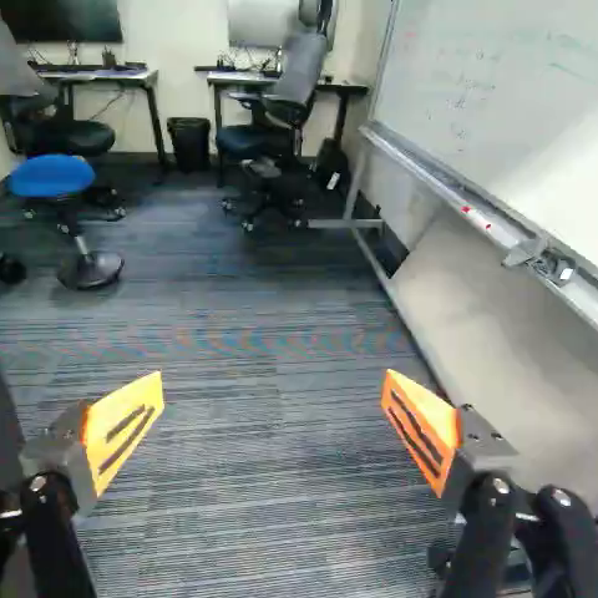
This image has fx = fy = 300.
the black bin, width
(A) 0.15 metres (B) 0.04 metres (C) 0.07 metres (D) 0.31 metres
(D) 0.31 metres
Find the depth of the black monitor @ (34, 19).
(A) 3.29 metres (B) 2.05 metres
(B) 2.05 metres
